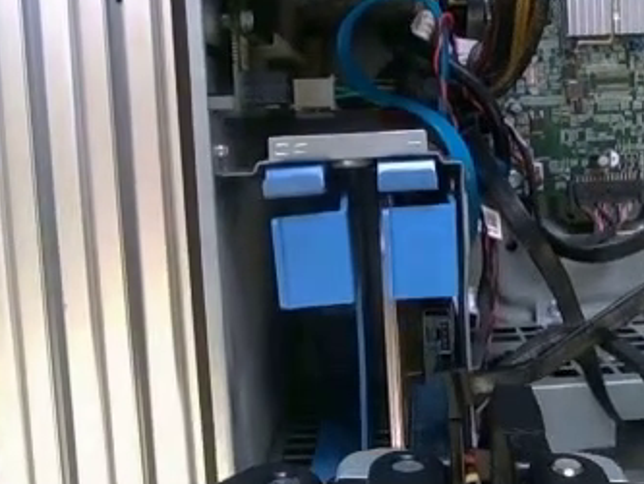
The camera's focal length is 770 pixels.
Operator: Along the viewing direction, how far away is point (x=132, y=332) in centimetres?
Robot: 38.8 centimeters
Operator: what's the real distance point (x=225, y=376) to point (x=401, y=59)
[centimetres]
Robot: 13.5 centimeters
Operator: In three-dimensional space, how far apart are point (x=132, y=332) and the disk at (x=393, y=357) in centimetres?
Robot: 19.8 centimeters
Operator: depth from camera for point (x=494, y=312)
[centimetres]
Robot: 35.4 centimeters
